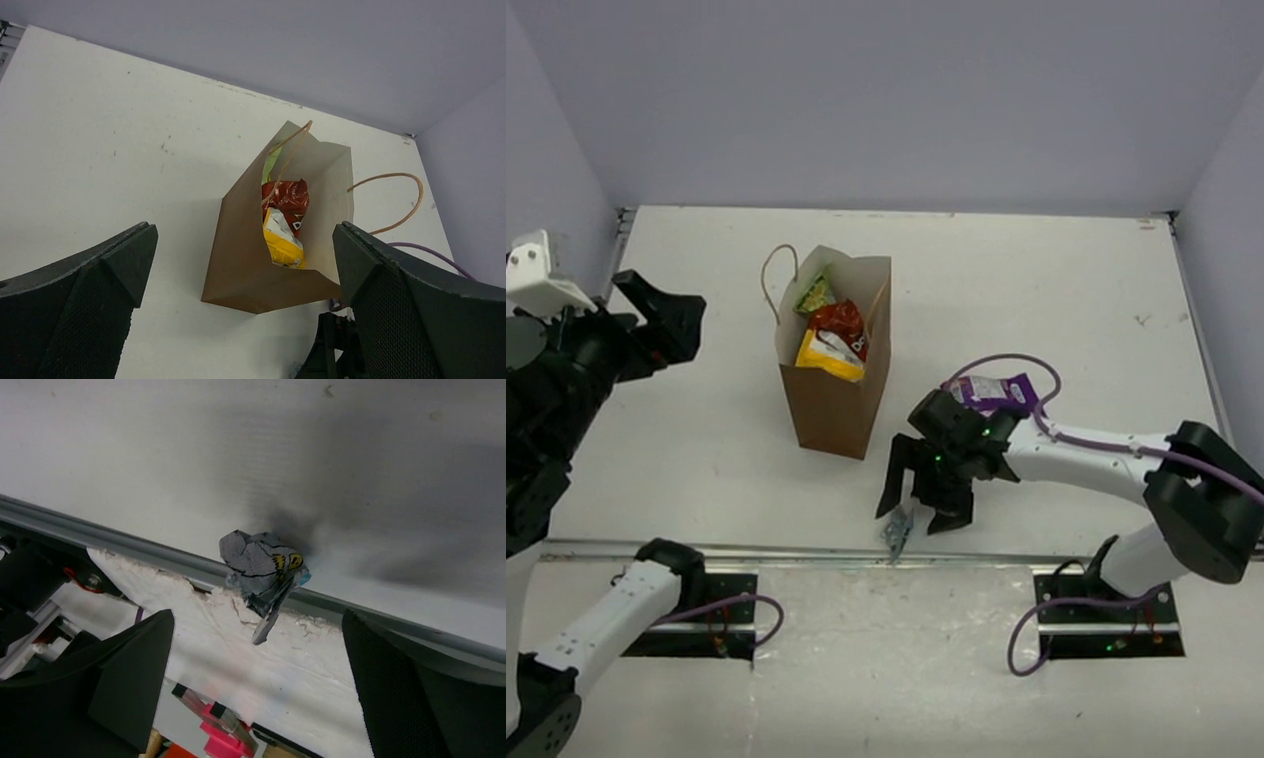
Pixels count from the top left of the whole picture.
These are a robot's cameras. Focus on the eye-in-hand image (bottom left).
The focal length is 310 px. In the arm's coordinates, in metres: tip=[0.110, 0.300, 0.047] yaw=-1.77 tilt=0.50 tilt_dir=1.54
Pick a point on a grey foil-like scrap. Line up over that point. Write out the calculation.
Grey foil-like scrap: at (261, 572)
Where the gripper would land: (256, 610)
Offset right in the image: about 0.000 m
Offset up in the image: about 0.022 m
Image right, in the arm's axes = (cos(yaw), sin(yaw)) = (cos(-1.77), sin(-1.77)) = (-0.198, -0.980)
Image up, in the arm's axes = (-sin(yaw), cos(yaw)) = (0.980, -0.198)
Move = offset right * image right + offset up * image up = 0.000 * (-0.198, -0.980) + 0.022 * (0.980, -0.198) = (0.022, -0.004) m
New position = tip + move = (0.110, 0.300) + (0.022, -0.004) = (0.132, 0.296) m
Distance to move = sqrt(0.022^2 + (-0.004)^2) = 0.022 m
Lined up already (within 0.02 m)? 0.022 >= 0.02, so no
